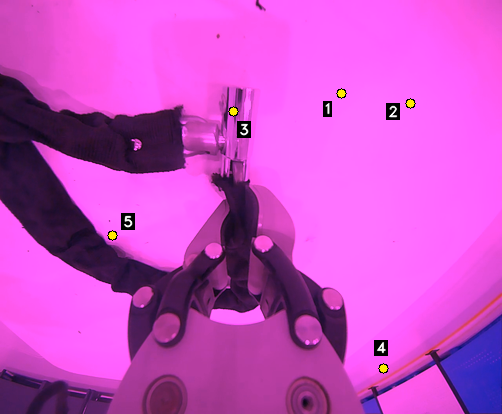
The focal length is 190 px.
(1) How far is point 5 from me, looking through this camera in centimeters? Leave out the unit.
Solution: 15.6
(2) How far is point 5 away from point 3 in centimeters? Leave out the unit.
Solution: 14.1
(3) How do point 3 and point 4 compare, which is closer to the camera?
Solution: point 3
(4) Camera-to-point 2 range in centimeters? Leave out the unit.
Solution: 10.2
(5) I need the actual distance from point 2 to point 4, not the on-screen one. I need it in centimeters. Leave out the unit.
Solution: 354.7
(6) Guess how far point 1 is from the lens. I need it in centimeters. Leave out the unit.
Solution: 10.0
